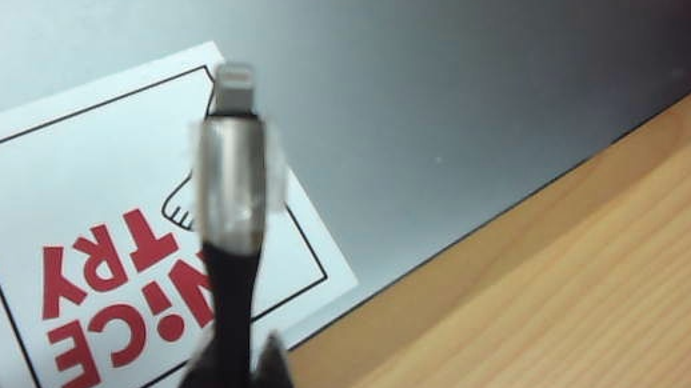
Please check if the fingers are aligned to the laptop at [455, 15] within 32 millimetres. No
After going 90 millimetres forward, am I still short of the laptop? Yes
